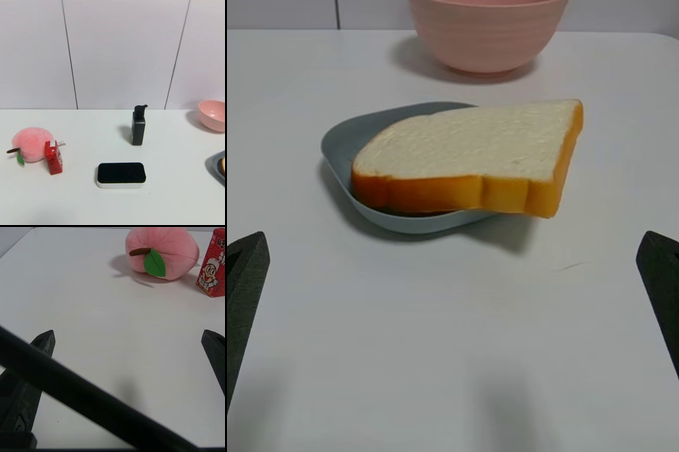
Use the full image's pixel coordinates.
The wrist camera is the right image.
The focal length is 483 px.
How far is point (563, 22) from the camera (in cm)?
56.4
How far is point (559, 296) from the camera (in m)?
0.253
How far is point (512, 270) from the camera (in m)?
0.268
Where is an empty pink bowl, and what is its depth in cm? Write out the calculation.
Position in the image: (487, 31)
Endpoints: (419, 36), (552, 36)
Size in pixels = 552 - 419 = 133 px
True size: about 12.1 cm
Distance from the camera = focal length * true size / size in pixels = 483 * 12.1 / 133 = 43.9 cm
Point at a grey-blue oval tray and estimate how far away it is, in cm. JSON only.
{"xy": [346, 138], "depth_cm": 33.4}
